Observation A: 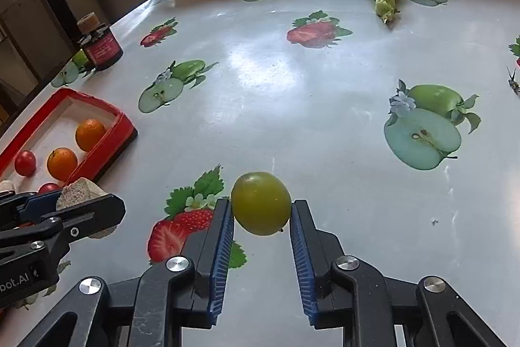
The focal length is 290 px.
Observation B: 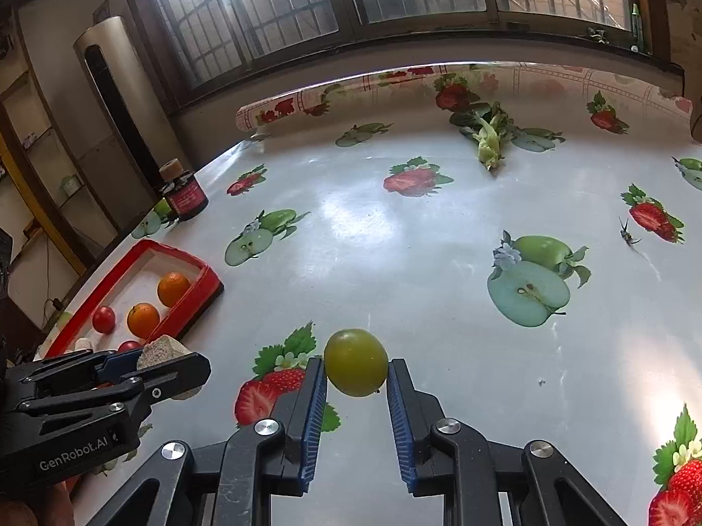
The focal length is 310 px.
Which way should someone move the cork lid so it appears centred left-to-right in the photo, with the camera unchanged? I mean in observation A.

right

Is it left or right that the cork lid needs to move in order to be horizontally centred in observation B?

right

